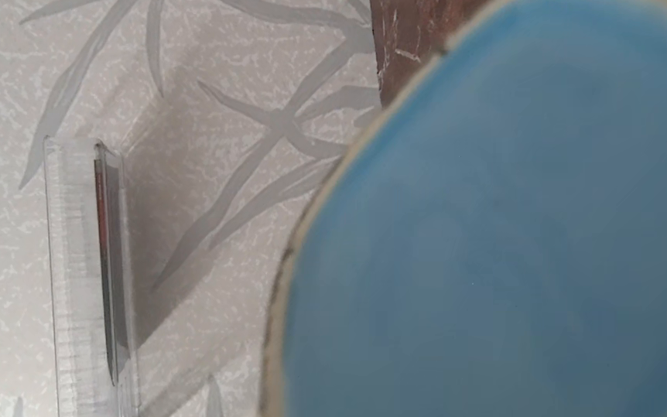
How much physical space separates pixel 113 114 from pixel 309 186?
261 mm

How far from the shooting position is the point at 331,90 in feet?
2.283

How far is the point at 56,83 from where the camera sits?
0.641 m

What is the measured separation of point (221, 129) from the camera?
673mm

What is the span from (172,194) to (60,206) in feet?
0.482

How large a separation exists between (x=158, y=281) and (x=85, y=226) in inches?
5.50

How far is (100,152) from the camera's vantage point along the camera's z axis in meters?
0.545

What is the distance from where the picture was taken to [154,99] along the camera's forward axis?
0.661 meters

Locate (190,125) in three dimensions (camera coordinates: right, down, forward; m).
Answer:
(-0.184, -0.099, 0.667)

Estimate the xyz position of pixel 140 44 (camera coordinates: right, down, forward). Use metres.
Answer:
(-0.245, -0.194, 0.659)

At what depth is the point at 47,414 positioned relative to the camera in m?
0.630

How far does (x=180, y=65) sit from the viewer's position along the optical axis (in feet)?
2.188

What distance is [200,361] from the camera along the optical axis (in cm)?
66.3

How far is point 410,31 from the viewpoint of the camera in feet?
1.679

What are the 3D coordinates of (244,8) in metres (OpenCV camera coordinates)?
(-0.116, -0.244, 0.681)
